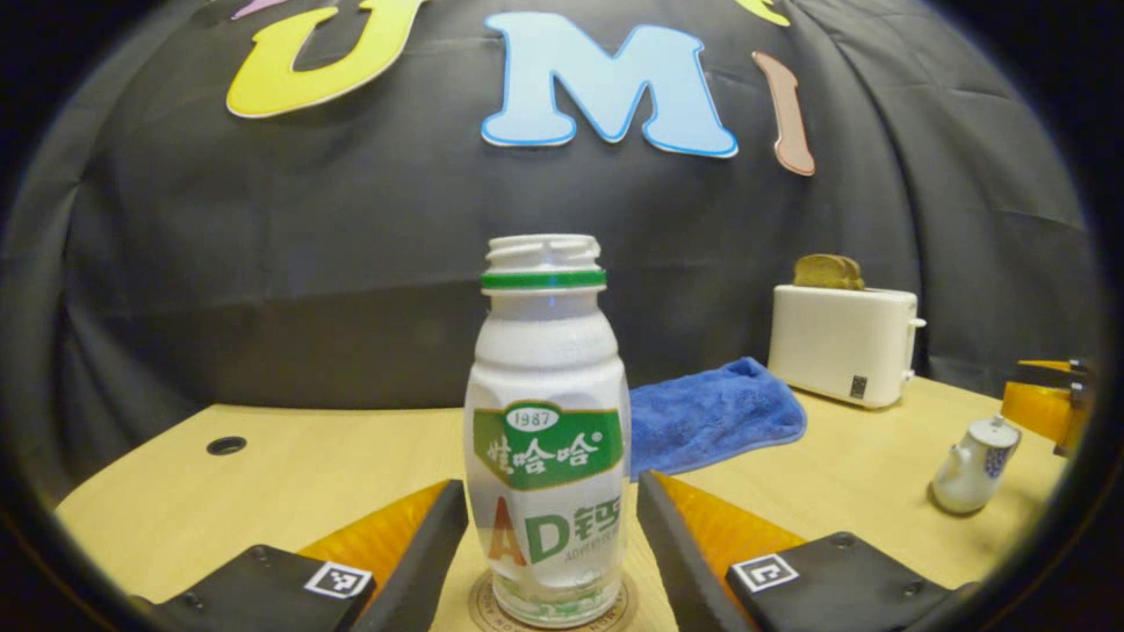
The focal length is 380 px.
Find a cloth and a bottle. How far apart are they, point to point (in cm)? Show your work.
Cloth: at (717, 413), depth ≈ 34.7 cm
Bottle: at (546, 430), depth ≈ 9.8 cm
Offset in the image plane ≈ 18.8 cm
Depth offset = 34.7 - 9.8 = 24.9 cm
Distance = √(offset in the image plane² + depth offset²) = √(18.8² + 24.9²) = 31.2 cm
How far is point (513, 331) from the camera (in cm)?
10.4
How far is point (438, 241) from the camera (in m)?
0.427
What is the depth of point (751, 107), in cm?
47.7
